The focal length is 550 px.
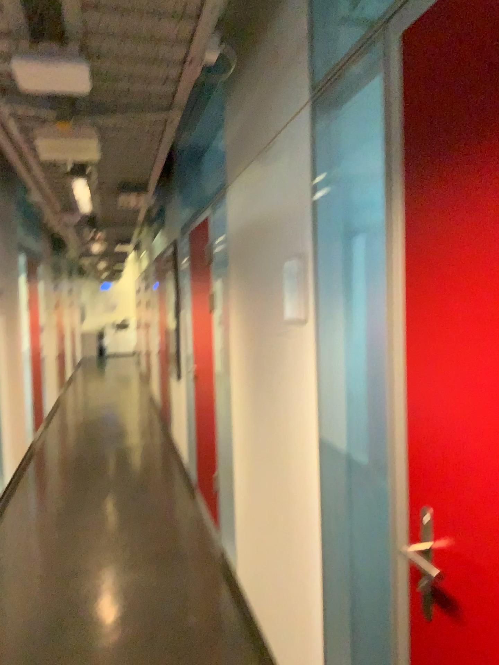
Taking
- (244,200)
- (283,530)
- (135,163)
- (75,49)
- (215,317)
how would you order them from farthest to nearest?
1. (215,317)
2. (135,163)
3. (244,200)
4. (283,530)
5. (75,49)

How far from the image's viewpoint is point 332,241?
65.9 inches

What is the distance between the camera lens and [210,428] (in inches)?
150

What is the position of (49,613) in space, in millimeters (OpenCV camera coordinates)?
(-1000, 1447, 2785)

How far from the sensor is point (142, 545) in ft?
11.6

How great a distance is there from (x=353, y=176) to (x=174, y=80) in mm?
761

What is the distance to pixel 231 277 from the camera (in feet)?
9.51

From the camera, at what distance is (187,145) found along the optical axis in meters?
4.91

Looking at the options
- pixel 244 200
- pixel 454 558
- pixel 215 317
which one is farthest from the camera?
pixel 215 317

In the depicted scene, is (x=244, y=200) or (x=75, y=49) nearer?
(x=75, y=49)

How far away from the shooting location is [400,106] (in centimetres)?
116

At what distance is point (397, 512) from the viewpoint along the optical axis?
4.13 ft

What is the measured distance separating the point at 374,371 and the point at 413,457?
0.54 m

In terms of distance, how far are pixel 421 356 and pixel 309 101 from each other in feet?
3.00

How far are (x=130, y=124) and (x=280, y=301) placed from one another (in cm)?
106

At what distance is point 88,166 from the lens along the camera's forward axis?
9.32 feet

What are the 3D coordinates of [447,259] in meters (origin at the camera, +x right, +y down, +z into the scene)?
(0.36, -0.12, 1.01)

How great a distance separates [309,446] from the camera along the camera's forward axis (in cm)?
177

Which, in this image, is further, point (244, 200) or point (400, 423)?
point (244, 200)

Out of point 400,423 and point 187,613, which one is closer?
point 400,423

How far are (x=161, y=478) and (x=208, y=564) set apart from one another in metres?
1.70

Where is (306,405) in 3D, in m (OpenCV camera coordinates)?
(0.19, 0.26, 1.78)

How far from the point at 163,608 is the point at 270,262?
1858 millimetres
